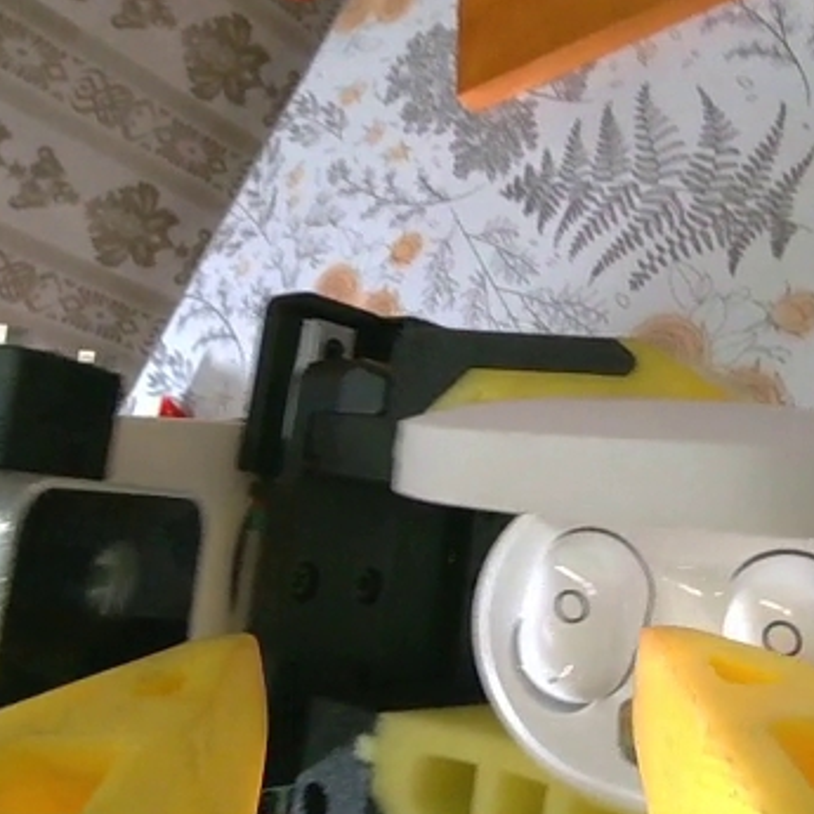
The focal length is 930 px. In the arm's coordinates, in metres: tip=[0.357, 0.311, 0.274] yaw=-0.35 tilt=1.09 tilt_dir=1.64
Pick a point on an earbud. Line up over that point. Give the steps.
Earbud: pixel (791, 607)
Going straight down, the gripper lands at: (605, 702)
Offset right in the image ~ 0.026 m
Offset up in the image ~ 0.007 m
Image right, in the arm's axes = (cos(yaw), sin(yaw)) = (cos(-0.35), sin(-0.35)) = (0.939, -0.343)
Image up, in the arm's axes = (-sin(yaw), cos(yaw)) = (0.343, 0.939)
Move = offset right * image right + offset up * image up = 0.026 * (0.939, -0.343) + 0.007 * (0.343, 0.939) = (0.027, -0.002) m
Target = tip + move = (0.357, 0.311) + (0.027, -0.002) = (0.384, 0.309) m
Length of the move = sqrt(0.027**2 + (-0.002)**2) = 0.027 m
Lined up before the move (within 0.02 m)? 0.027 >= 0.02, so no
